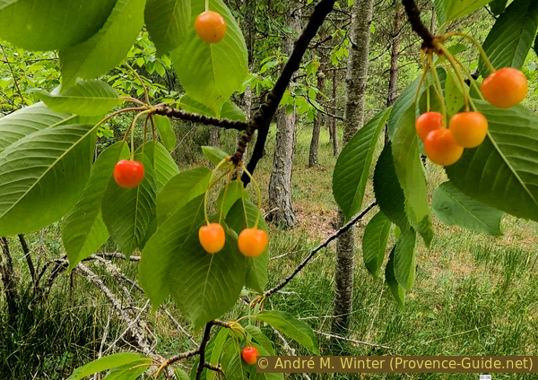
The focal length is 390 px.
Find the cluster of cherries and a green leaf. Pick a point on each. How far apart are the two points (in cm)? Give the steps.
Cluster of cherries: at (469, 121), depth ≈ 16.7 cm
Green leaf: at (412, 175), depth ≈ 18.3 cm
Gap across the image ≈ 2.9 cm
Depth gap = 18.3 − 16.7 = 1.6 cm
Straight-line distance = √(gap across the image² + depth gap²) = √(2.9² + 1.6²) = 3.3 cm
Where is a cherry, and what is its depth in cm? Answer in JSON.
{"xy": [505, 88], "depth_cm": 17.0}
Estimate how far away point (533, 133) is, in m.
0.181
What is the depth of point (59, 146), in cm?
26.1
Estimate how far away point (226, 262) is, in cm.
25.7
